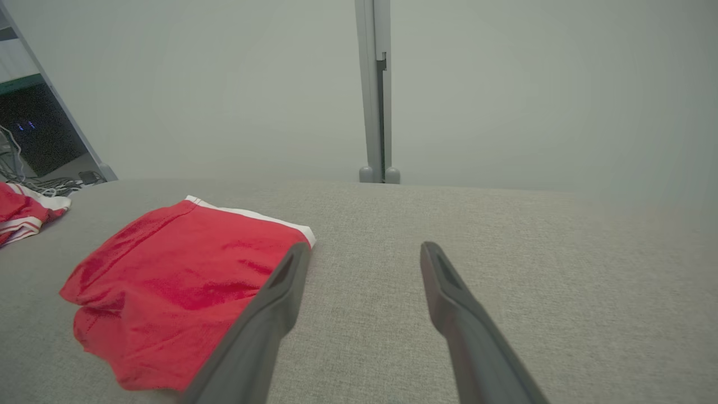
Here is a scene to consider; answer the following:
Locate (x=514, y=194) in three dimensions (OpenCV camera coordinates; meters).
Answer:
(0.213, -0.041, 0.375)

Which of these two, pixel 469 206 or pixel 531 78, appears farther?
pixel 531 78

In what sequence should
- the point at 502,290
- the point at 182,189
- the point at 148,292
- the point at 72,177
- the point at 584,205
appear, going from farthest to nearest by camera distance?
the point at 72,177
the point at 182,189
the point at 584,205
the point at 502,290
the point at 148,292

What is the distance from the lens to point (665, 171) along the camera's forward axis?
0.571m

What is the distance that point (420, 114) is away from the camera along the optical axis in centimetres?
63.4

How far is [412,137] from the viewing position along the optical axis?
672 millimetres

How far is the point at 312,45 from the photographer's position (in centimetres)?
59.9

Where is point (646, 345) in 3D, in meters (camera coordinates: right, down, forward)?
(0.212, 0.089, 0.192)

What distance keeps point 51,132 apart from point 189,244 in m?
2.362

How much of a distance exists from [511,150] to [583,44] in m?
0.225

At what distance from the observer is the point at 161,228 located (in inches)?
9.94

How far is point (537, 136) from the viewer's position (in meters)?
0.598

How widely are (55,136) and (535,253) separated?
260.7 cm

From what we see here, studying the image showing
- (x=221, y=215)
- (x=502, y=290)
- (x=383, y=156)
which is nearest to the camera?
(x=502, y=290)

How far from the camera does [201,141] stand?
82.0 cm

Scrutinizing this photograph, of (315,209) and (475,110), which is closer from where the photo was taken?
(315,209)

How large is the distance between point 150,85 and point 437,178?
82.1 centimetres

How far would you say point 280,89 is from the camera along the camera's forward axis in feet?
2.209

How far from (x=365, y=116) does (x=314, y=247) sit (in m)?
0.473

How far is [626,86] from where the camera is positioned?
0.502 meters

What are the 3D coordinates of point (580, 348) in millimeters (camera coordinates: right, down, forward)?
(162, 90, 195)

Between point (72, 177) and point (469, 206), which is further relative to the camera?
point (72, 177)

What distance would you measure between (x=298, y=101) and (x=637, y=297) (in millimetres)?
701
